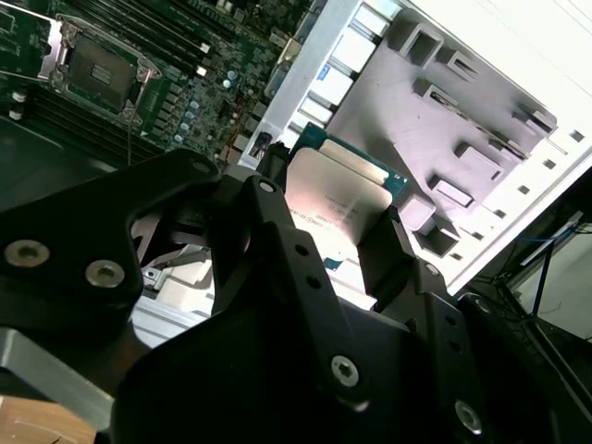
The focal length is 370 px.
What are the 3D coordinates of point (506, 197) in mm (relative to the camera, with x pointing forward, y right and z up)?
(455, 265, 28)

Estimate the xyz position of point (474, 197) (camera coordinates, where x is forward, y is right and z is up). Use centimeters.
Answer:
(44.6, 21.9, 2.8)

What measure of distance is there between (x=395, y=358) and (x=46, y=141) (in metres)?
0.430

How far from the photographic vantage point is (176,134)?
15.15 inches

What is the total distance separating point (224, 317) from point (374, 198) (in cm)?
9.5

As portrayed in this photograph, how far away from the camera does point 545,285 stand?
139.3 centimetres

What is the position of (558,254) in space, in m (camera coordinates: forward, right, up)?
(1.314, 0.955, -0.126)

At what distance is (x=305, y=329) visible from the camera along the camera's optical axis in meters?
0.069

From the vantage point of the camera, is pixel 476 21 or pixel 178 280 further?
pixel 476 21

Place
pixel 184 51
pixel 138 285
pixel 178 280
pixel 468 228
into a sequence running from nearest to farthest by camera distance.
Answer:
pixel 138 285, pixel 178 280, pixel 184 51, pixel 468 228

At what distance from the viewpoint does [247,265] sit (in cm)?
9.7

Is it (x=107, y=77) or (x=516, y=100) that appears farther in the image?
(x=516, y=100)

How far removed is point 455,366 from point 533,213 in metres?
0.474

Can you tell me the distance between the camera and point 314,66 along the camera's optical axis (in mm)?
217

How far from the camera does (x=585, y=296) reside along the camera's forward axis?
1.433 metres

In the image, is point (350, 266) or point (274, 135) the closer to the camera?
point (274, 135)

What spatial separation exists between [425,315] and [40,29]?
0.415 metres

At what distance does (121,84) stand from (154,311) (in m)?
0.224

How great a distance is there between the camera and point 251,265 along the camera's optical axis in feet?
0.314

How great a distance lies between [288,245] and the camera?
0.293ft

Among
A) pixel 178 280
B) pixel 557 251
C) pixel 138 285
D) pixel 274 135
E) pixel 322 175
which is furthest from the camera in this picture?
pixel 557 251

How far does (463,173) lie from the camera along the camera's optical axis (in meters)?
0.429

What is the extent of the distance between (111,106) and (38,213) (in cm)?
35.0
